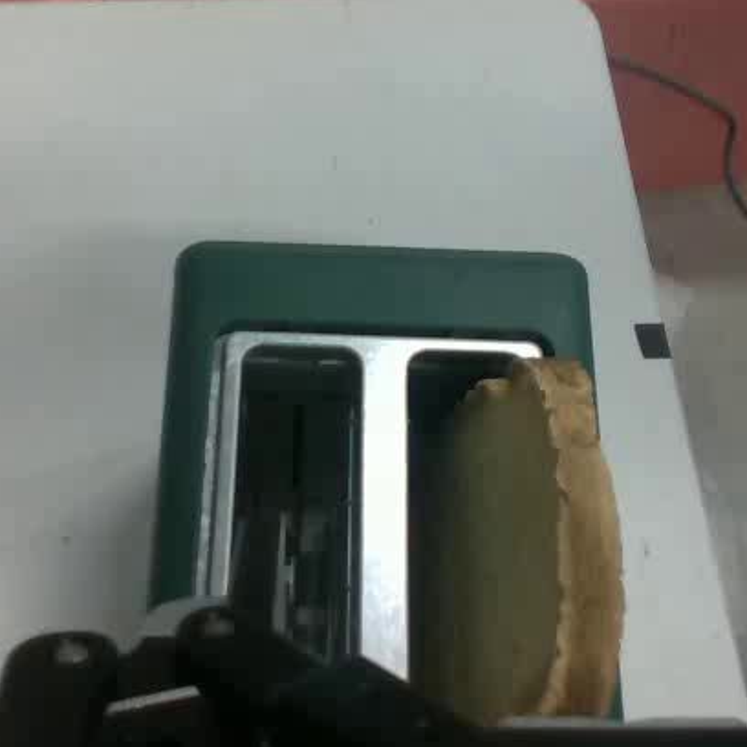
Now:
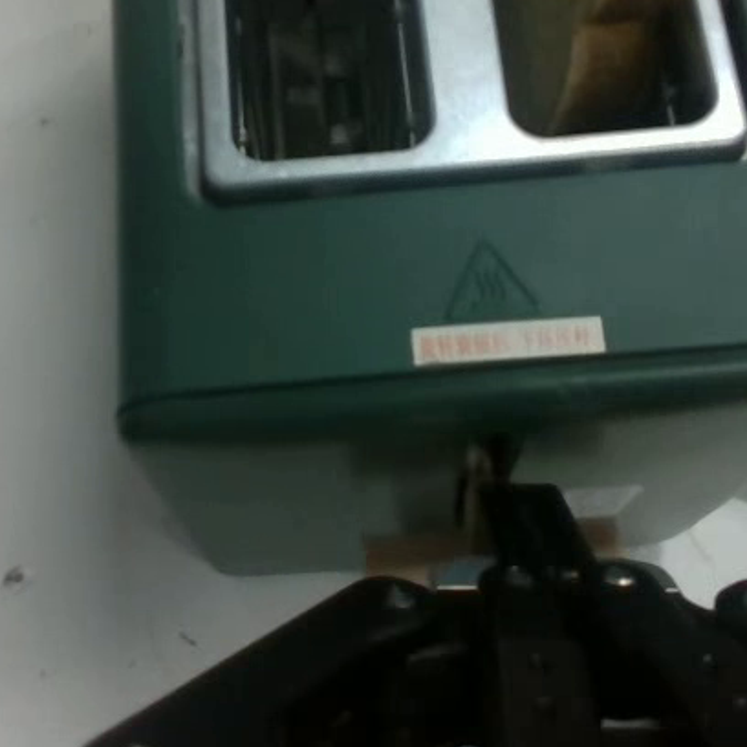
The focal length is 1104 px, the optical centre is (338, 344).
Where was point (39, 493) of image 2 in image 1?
out of view
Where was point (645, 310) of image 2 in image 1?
out of view
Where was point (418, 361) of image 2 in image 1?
out of view
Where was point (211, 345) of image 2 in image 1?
out of view
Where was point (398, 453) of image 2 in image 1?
out of view
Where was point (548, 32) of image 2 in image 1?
[454, 696]
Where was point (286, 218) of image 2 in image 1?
out of view
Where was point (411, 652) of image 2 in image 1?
out of view
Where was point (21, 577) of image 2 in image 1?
out of view
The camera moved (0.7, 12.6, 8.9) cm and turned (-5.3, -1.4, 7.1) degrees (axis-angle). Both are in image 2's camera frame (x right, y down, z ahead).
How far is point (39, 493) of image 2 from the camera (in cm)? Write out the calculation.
In image 1: out of view, so can't triangulate
Depth by eye: about 33.5 cm
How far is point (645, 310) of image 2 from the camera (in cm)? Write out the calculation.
In image 1: out of view, so can't triangulate
Depth by eye: about 17.8 cm
